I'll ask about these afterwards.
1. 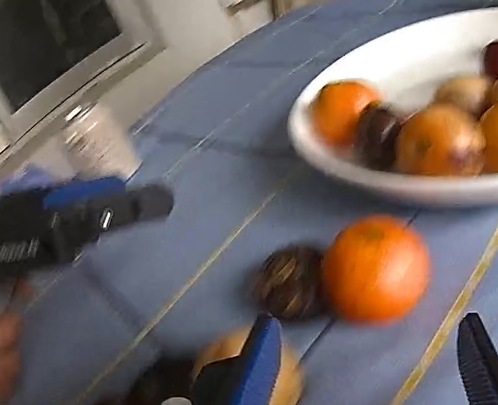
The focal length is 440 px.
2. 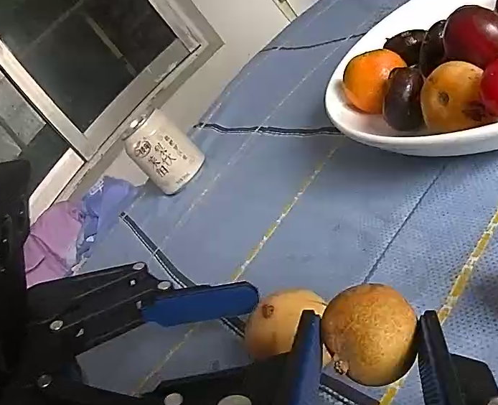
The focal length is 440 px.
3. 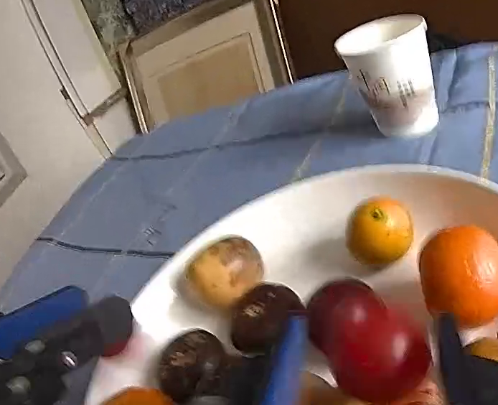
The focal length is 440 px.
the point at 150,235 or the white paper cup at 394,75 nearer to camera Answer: The white paper cup at 394,75
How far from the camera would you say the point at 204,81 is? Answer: 137.0 cm
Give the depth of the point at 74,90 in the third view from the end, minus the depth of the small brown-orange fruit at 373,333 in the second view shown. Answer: 127.8 cm
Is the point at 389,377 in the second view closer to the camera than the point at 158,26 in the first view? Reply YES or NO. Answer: YES
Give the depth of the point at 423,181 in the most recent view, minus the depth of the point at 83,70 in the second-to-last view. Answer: -118.3 cm
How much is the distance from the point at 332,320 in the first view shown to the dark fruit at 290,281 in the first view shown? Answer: 2.7 cm
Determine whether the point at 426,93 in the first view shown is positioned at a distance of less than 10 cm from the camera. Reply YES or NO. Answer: NO
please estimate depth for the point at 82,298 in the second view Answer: 22.7 cm
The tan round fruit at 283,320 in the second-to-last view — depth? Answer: 19.0 cm
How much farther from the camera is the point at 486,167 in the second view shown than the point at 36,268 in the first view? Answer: 3.5 cm
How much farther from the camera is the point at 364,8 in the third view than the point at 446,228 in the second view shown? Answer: 87.1 cm
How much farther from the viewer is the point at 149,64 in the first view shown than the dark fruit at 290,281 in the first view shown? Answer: 125.1 cm
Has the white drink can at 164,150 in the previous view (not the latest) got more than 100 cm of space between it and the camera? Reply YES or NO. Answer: NO
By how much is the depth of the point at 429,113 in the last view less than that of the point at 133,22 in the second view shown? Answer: 113.2 cm
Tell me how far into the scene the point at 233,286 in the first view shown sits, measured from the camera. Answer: 25.3 cm
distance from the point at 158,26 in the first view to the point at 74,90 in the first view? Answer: 35.9 cm
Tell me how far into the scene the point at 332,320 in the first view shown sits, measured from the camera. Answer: 20.0 cm
